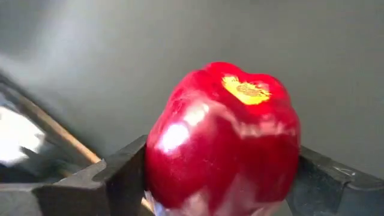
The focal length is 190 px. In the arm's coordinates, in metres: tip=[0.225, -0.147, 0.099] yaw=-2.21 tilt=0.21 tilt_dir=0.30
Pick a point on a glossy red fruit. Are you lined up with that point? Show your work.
Glossy red fruit: at (223, 139)
Where the gripper would land: (211, 143)
Offset right in the picture ≈ 0.007 m
Offset up in the picture ≈ 0.020 m
Picture right, in the arm's axes = (cos(yaw), sin(yaw)) = (cos(-2.21), sin(-2.21)) = (-0.597, -0.803)
Picture up, in the arm's axes = (-sin(yaw), cos(yaw)) = (0.803, -0.597)
Move = offset right × picture right + offset up × picture up = 0.007 × (-0.597, -0.803) + 0.020 × (0.803, -0.597) = (0.012, -0.018) m
Target = tip + move = (0.225, -0.147) + (0.012, -0.018) = (0.237, -0.165) m
Distance to move = √(0.012² + (-0.018)²) = 0.022 m
Lined up (within 0.02 m)? 0.022 ≥ 0.02, so no
